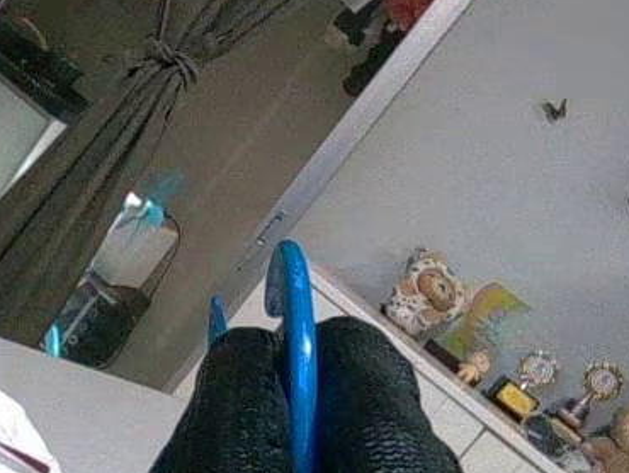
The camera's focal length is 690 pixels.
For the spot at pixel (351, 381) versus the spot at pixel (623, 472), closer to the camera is the spot at pixel (351, 381).
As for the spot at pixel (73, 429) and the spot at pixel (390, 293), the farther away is the spot at pixel (390, 293).
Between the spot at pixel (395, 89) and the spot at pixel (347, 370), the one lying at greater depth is the spot at pixel (395, 89).
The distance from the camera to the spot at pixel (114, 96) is one hundred thirty-three centimetres.
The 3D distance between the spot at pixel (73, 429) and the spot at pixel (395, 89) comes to one hundred ten centimetres.
